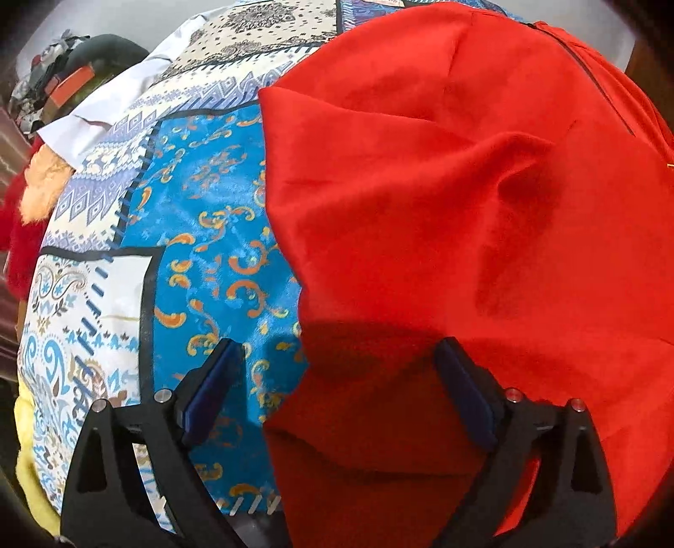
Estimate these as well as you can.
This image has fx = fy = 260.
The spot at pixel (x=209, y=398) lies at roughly 75 mm from the camera.
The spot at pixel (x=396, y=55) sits 118 mm from the camera.
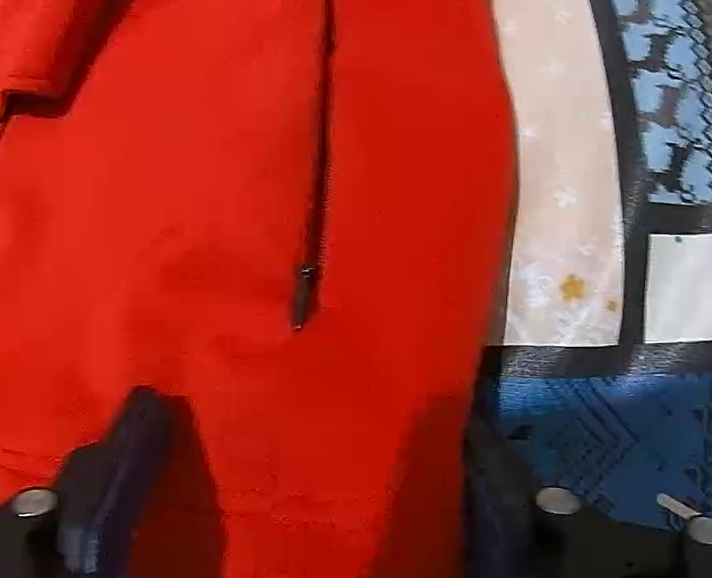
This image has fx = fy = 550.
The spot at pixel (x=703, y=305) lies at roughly 116 mm from the camera.
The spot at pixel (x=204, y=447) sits 109 mm from the camera.
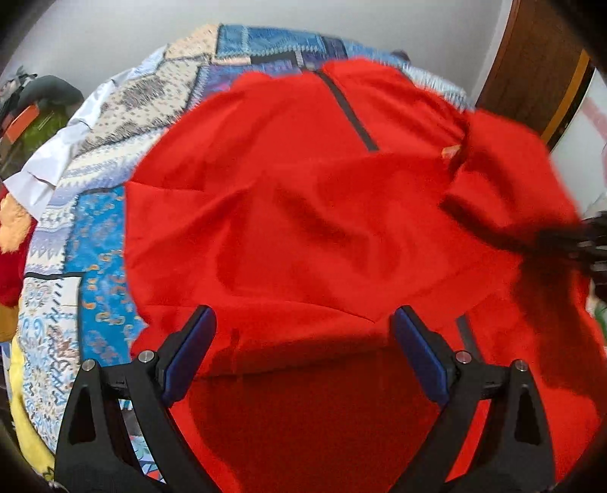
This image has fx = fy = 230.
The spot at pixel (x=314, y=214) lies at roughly 163 mm from the camera.
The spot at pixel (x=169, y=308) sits 170 mm from the camera.
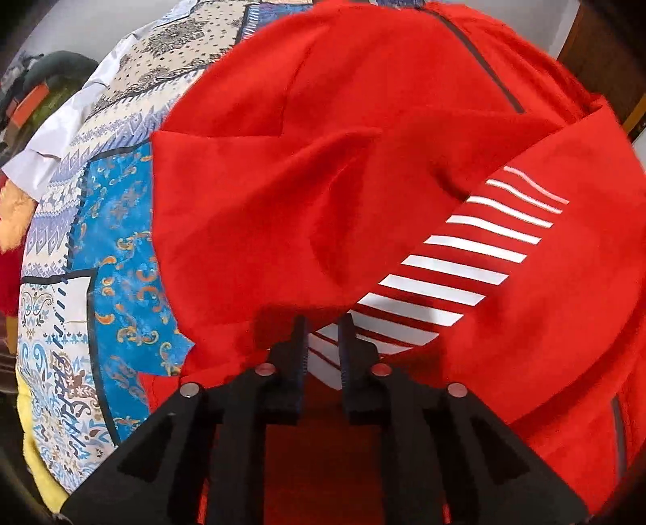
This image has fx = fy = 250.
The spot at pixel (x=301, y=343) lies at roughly 92 mm from the camera.
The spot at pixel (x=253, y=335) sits 123 mm from the camera.
